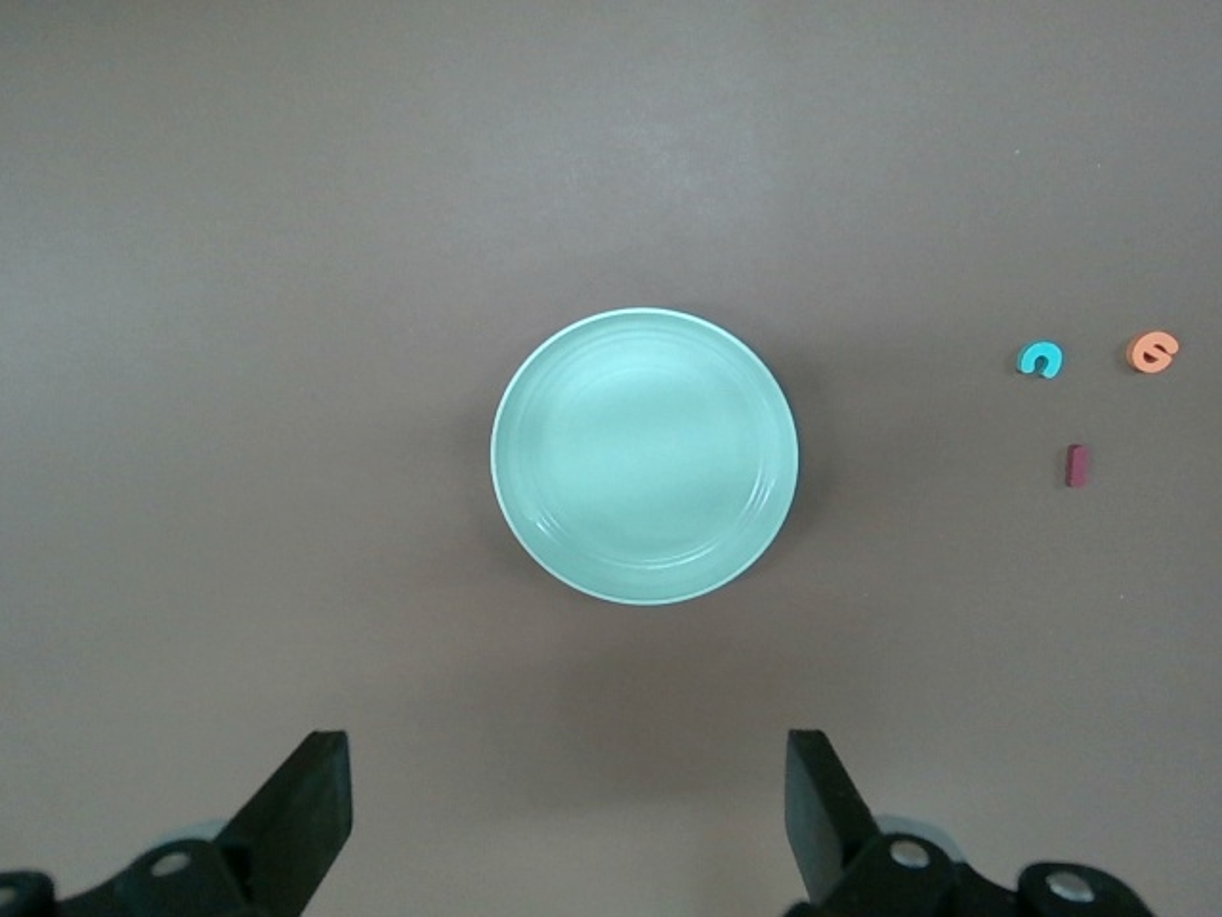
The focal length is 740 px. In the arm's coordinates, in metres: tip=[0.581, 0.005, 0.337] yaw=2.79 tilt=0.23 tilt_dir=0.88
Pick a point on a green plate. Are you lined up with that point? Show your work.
Green plate: at (646, 440)
Going straight down, the gripper lands at: (638, 408)
Offset right in the picture ≈ 0.005 m
Offset up in the picture ≈ -0.022 m
Picture right, in the arm's axes = (cos(yaw), sin(yaw)) = (cos(2.79), sin(2.79)) = (-0.939, 0.344)
Picture up, in the arm's axes = (-sin(yaw), cos(yaw)) = (-0.344, -0.939)
Move = offset right · picture right + offset up · picture up = 0.005 · (-0.939, 0.344) + (-0.022) · (-0.344, -0.939) = (0.003, 0.022) m
New position = tip + move = (0.581, 0.005) + (0.003, 0.022) = (0.584, 0.027) m
Distance to move = √(0.003² + 0.022²) = 0.022 m
Lined up (within 0.02 m)? 0.022 ≥ 0.02, so no
